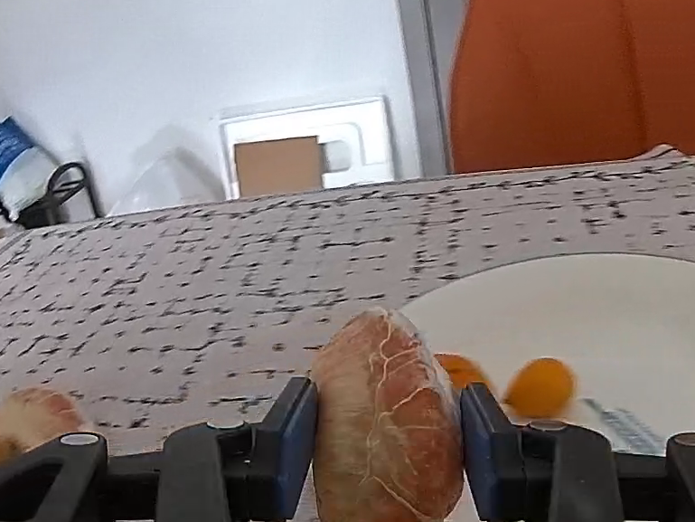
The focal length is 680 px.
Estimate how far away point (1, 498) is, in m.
0.07
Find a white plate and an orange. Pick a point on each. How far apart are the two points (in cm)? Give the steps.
White plate: pixel (691, 347), depth ≈ 26.8 cm
Orange: pixel (541, 388), depth ≈ 25.7 cm
Difference across the image ≈ 7.1 cm
Depth difference = 26.8 - 25.7 = 1.1 cm
Straight-line distance = sqrt(difference across the image^2 + depth difference^2) = sqrt(7.1^2 + 1.1^2) = 7.2 cm
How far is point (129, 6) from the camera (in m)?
1.71
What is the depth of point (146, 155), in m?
1.88
